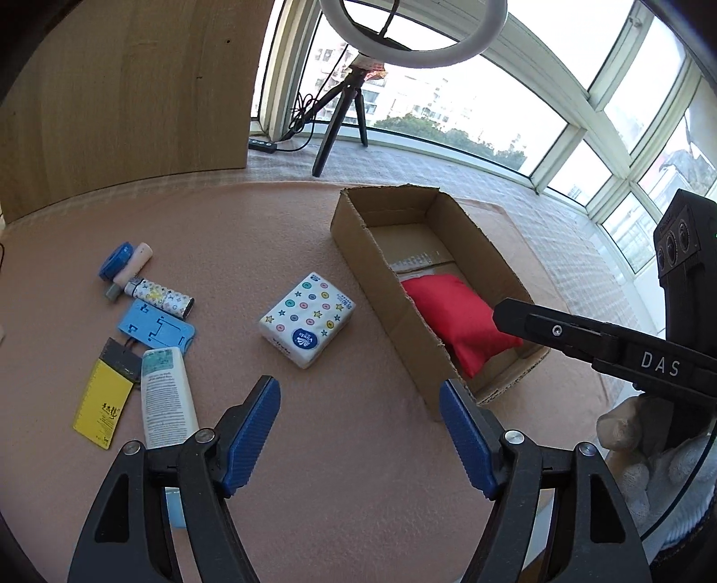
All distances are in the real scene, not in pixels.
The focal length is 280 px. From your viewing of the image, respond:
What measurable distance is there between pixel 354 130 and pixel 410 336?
499mm

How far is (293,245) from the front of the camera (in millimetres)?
308

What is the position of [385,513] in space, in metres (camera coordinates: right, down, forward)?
(0.021, 0.174, 0.183)

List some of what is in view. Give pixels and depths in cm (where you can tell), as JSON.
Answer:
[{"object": "small blue-capped tube", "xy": [123, 259]}, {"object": "patterned cylinder", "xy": [159, 299], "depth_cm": 21.2}, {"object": "white squeeze tube", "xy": [166, 398], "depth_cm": 16.0}, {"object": "yellow card", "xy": [103, 411]}]

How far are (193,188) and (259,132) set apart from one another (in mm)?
207

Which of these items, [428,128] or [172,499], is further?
[428,128]

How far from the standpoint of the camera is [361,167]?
1.520 ft

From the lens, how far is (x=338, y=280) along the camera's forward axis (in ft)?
0.984

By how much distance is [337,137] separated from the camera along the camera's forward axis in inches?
19.69

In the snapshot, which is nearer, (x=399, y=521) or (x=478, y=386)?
(x=399, y=521)

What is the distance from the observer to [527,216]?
0.622m

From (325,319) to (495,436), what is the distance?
183 millimetres

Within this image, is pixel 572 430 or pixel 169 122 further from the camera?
pixel 572 430

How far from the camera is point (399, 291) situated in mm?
237

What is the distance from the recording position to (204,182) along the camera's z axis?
1.078 ft

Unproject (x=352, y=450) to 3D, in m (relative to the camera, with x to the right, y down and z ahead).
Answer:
(-0.006, 0.121, 0.209)

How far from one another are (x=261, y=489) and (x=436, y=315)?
0.692 ft

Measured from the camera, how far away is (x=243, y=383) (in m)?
0.212
